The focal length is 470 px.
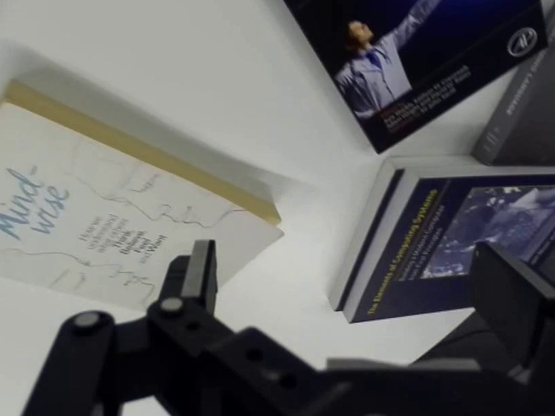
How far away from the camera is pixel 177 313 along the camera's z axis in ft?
0.363

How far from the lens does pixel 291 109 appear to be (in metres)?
0.362

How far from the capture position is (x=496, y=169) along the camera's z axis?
0.434 m

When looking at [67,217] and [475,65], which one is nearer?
[67,217]

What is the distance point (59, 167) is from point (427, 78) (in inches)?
10.99

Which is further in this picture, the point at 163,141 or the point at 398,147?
the point at 398,147

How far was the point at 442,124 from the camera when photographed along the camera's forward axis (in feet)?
1.377

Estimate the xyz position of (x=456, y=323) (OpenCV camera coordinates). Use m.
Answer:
(0.248, 0.160, 0.670)

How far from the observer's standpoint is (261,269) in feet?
1.563

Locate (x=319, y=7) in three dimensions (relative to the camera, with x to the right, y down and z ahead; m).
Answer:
(0.027, -0.130, 0.302)

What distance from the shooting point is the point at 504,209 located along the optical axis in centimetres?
46.7

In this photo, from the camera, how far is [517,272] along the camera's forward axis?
13.8cm

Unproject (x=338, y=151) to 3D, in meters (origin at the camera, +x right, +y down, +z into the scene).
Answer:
(0.052, -0.049, 0.404)

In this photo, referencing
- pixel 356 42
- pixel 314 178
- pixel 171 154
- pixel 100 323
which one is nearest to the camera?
pixel 100 323

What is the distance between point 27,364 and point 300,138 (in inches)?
14.19

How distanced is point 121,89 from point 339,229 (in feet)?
0.830

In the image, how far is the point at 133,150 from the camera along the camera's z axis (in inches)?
12.71

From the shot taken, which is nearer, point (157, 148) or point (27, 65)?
point (27, 65)

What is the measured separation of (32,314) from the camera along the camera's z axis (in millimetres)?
421

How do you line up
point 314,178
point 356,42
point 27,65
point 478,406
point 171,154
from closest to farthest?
point 478,406, point 27,65, point 356,42, point 171,154, point 314,178

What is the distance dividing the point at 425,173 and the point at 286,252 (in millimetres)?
153

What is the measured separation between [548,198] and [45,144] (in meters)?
0.455
